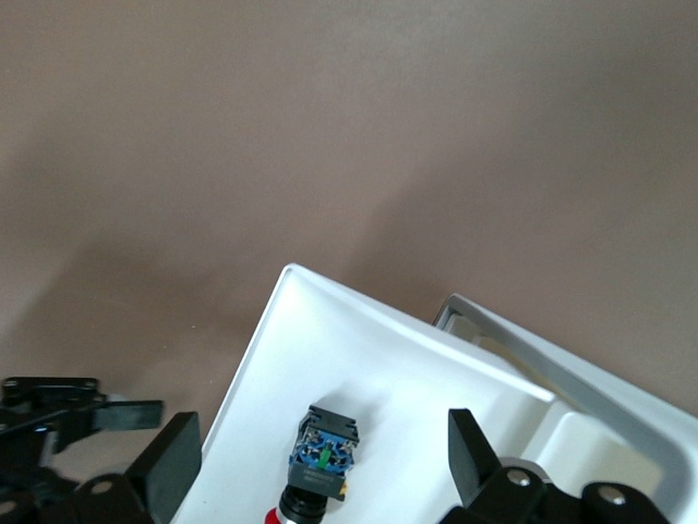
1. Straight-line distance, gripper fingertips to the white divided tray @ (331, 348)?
around 9.9 cm
